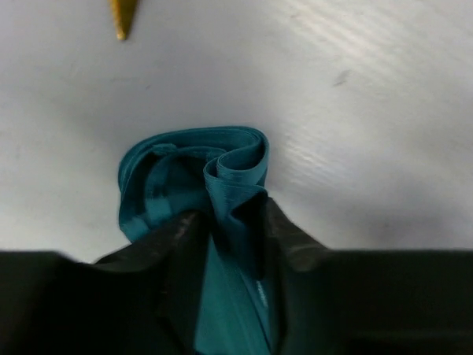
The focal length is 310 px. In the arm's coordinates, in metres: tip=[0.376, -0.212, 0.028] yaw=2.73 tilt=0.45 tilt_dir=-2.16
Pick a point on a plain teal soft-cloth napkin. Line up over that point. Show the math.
Plain teal soft-cloth napkin: at (208, 170)
Spot straight below the gripper: (234, 203)
Offset right in the picture ≈ -0.011 m
Offset up in the picture ≈ 0.023 m
Picture right, in the arm's axes = (cos(yaw), sin(yaw)) = (cos(2.73), sin(2.73)) = (-0.916, 0.400)
Picture up, in the arm's axes = (-sin(yaw), cos(yaw)) = (-0.400, -0.916)
Move = offset right * picture right + offset up * picture up = -0.011 * (-0.916, 0.400) + 0.023 * (-0.400, -0.916) = (0.001, -0.025) m
Target = tip + move = (0.376, -0.212) + (0.001, -0.025) = (0.377, -0.237) m
Distance to move = sqrt(0.001^2 + (-0.025)^2) = 0.025 m
Lined up to begin with (within 0.02 m)? 0.025 >= 0.02, so no
